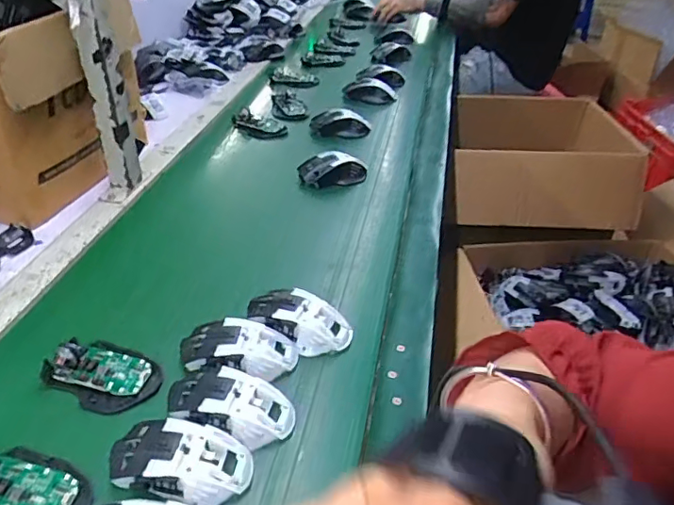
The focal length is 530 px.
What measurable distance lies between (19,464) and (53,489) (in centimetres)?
4.4

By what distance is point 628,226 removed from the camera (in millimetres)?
1317

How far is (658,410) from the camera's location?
1.048 ft

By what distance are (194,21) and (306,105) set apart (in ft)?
1.929

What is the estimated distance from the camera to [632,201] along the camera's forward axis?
1.300m

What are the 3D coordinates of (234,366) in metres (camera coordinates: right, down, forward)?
(-0.100, 0.110, 0.509)

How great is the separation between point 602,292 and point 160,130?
974 millimetres

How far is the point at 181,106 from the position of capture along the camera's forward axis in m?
1.072

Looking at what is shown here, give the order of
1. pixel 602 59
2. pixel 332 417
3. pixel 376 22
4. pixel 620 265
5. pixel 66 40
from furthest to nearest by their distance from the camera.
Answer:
pixel 602 59
pixel 376 22
pixel 620 265
pixel 66 40
pixel 332 417

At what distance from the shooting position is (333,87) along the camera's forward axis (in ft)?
3.940

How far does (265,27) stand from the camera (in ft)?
4.912

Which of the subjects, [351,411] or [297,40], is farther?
[297,40]

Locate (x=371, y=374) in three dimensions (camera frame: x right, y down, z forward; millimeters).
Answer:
(34, 121, 530)

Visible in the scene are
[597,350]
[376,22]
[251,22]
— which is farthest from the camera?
[376,22]

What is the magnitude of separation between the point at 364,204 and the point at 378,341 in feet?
0.960

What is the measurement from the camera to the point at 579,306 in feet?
3.806

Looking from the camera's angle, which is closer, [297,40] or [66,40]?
[66,40]

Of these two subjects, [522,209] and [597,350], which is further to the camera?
[522,209]

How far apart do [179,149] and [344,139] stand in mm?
298

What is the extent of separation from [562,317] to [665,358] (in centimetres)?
84.8

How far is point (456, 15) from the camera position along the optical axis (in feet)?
5.251

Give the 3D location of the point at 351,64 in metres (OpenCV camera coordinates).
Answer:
(0.034, -0.472, 1.341)

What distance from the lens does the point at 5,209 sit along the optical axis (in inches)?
27.64
